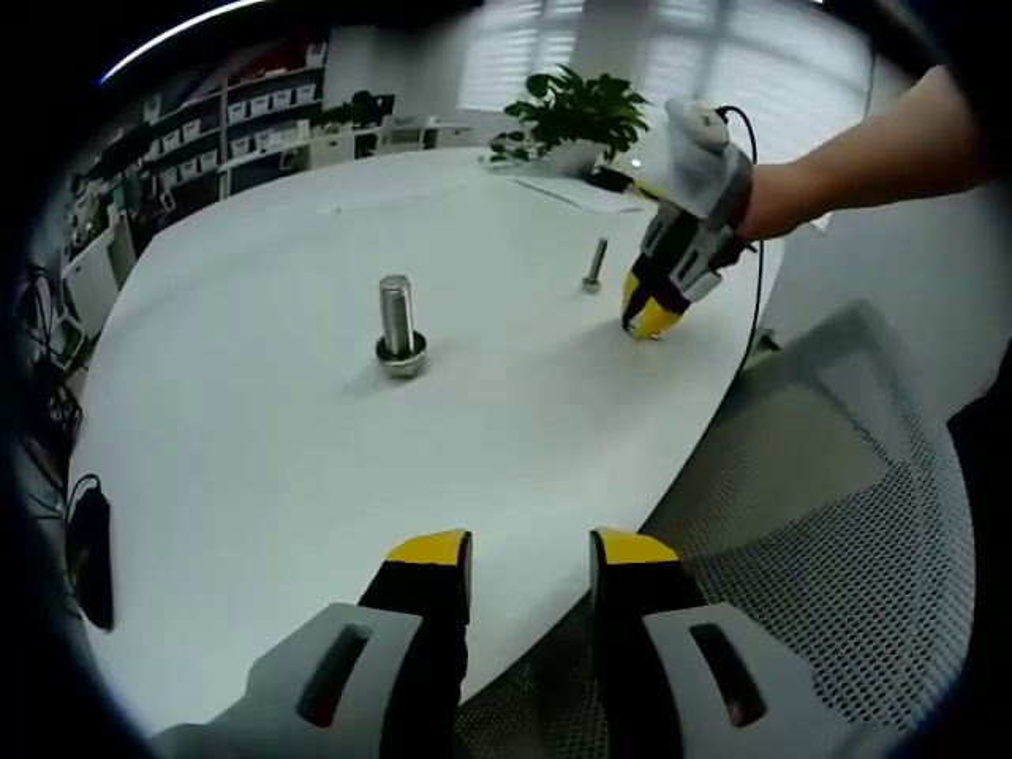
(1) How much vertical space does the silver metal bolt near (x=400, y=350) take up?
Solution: 6.8 centimetres
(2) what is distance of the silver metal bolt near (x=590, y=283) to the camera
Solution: 33.4 centimetres
